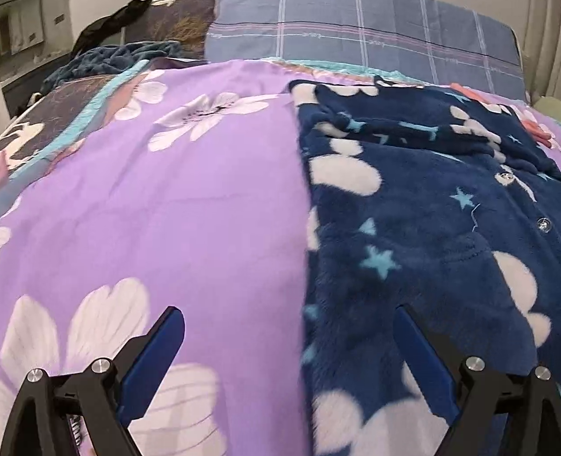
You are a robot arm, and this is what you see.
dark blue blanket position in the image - (x=111, y=60)
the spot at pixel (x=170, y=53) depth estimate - 0.84 m
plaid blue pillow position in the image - (x=360, y=38)
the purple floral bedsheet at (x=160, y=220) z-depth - 0.22 m
